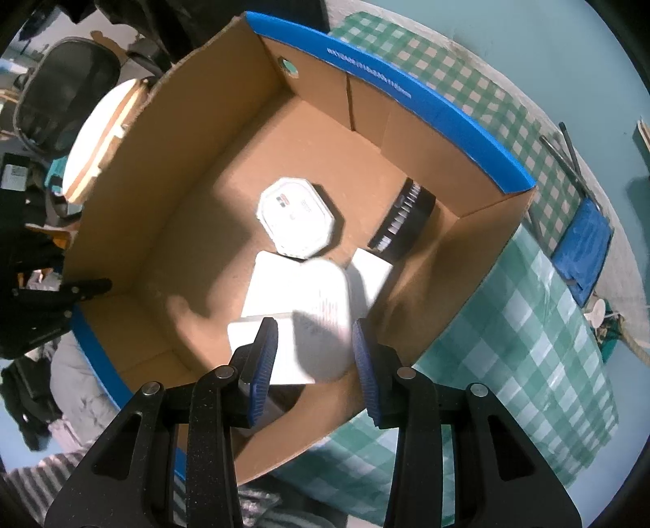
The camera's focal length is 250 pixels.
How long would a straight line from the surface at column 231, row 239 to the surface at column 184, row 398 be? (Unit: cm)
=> 17.9
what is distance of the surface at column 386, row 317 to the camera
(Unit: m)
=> 0.182
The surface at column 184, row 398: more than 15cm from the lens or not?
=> nope
